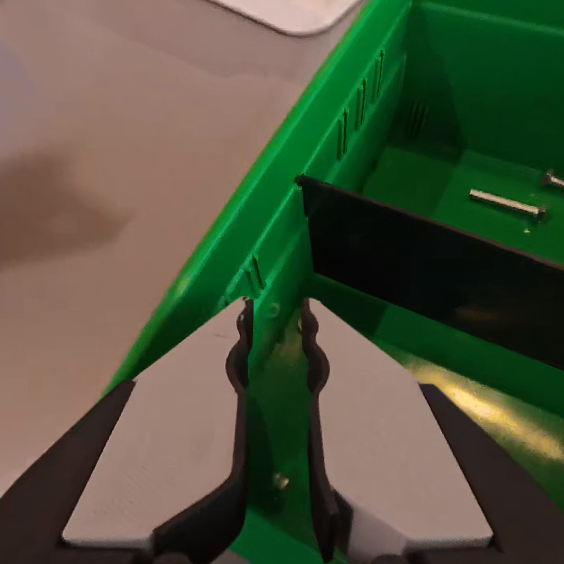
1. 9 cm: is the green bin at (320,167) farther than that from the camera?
Yes
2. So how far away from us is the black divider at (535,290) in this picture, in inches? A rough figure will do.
7 in
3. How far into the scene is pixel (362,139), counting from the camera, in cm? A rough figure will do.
25 cm
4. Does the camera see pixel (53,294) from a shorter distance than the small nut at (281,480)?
No
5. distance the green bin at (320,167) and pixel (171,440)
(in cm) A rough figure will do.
17 cm
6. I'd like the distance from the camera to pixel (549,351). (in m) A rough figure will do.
0.21 m
